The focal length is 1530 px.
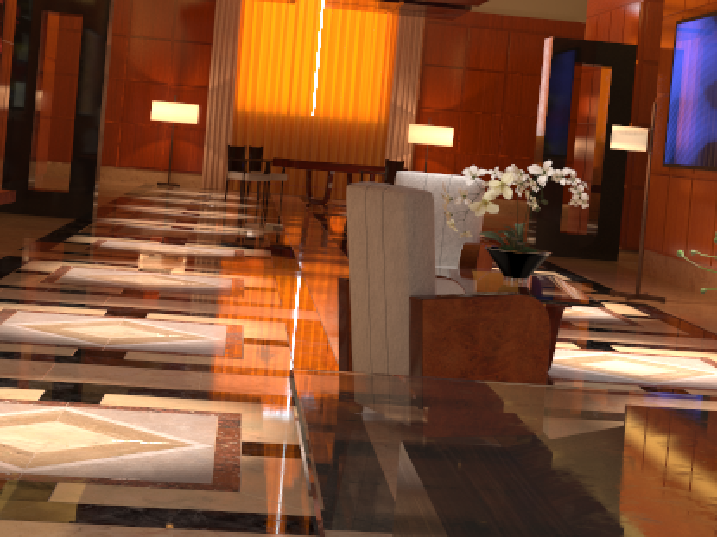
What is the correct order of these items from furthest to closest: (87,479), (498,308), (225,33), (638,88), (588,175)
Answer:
(225,33)
(588,175)
(638,88)
(498,308)
(87,479)

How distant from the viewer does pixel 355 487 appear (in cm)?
169

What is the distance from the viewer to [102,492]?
4.70 meters

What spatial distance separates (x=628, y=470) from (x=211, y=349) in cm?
608

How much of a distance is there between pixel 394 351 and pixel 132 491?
1.38 meters

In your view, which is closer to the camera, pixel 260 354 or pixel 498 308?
pixel 498 308

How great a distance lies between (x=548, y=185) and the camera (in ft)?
56.8

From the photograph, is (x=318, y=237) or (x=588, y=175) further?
(x=588, y=175)

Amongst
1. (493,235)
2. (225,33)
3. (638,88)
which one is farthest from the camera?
(225,33)

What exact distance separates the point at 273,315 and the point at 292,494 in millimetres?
4734

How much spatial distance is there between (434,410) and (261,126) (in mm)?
26421

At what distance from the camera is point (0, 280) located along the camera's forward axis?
10.3 metres

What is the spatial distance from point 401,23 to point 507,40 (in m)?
2.05

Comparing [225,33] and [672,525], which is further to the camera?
[225,33]

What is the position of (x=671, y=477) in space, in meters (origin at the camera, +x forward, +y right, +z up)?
(1.87, 0.38, -0.26)

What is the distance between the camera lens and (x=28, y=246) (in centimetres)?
1305

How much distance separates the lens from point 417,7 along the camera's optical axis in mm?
23790

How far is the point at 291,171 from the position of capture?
28.5 metres

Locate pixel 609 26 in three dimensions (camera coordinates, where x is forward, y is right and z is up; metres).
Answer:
(20.86, 3.46, 3.34)

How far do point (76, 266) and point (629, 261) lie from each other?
26.3 ft

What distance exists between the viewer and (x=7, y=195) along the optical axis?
11.2 m

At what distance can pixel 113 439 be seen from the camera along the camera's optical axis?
549cm

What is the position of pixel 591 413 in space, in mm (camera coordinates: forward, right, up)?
(2291, 350, -217)
